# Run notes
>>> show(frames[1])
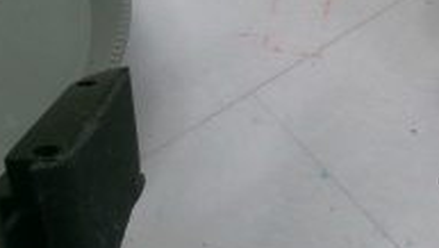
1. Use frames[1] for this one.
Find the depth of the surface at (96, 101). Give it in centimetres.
9.6 cm.
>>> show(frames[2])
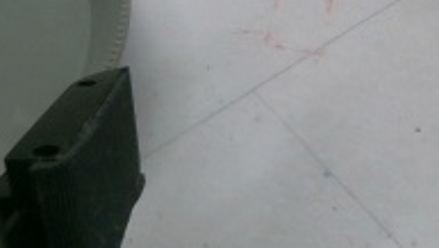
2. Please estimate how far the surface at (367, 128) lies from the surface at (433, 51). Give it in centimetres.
4.9 cm.
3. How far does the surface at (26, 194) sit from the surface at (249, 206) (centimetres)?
9.4 cm.
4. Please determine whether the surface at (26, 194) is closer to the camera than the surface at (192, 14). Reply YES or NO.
YES.
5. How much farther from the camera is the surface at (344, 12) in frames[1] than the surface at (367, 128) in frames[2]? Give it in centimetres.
3.4 cm.
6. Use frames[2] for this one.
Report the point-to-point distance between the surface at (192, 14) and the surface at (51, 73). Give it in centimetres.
6.0 cm.
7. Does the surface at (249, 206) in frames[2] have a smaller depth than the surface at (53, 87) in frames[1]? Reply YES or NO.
YES.
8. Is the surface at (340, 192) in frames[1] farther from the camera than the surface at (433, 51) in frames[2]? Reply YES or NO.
NO.
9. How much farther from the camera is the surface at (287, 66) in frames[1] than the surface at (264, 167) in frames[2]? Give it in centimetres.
2.6 cm.
